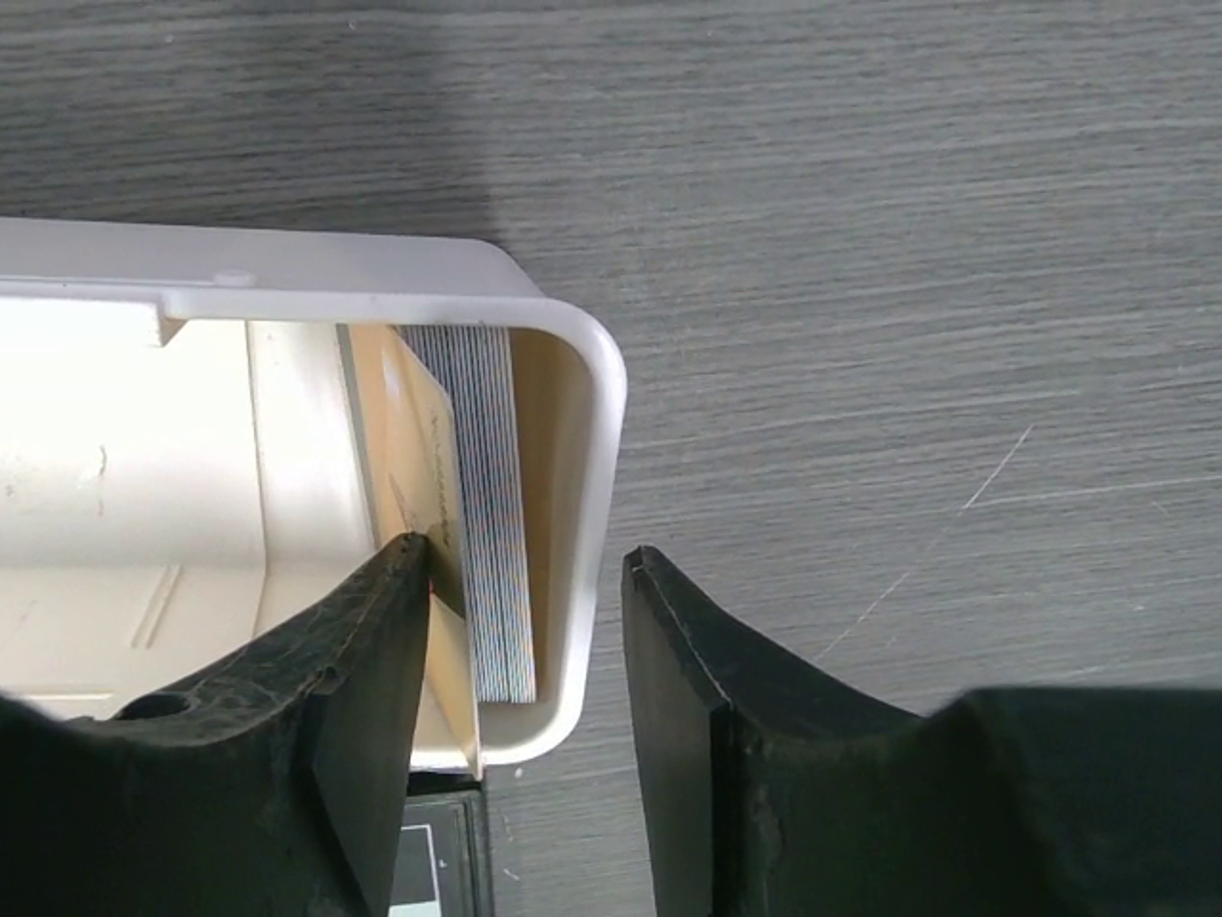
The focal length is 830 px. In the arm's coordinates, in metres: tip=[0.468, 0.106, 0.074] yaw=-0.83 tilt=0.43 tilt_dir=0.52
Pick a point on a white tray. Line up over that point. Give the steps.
White tray: at (44, 478)
Going straight down, the gripper lands at: (524, 555)
Offset right in the image ~ -0.105 m
Offset up in the image ~ -0.004 m
Image right, in the arm's axes = (cos(yaw), sin(yaw)) = (cos(-0.83), sin(-0.83)) = (0.675, -0.738)
Image up, in the arm's axes = (-sin(yaw), cos(yaw)) = (0.738, 0.675)
Move = offset right * image right + offset up * image up = -0.105 * (0.675, -0.738) + (-0.004) * (0.738, 0.675) = (-0.074, 0.075) m
New position = tip + move = (0.468, 0.106) + (-0.074, 0.075) = (0.394, 0.181) m
Distance to move = sqrt((-0.074)**2 + 0.075**2) = 0.105 m
Lined up to begin with (within 0.02 m)? 0.105 >= 0.02, so no
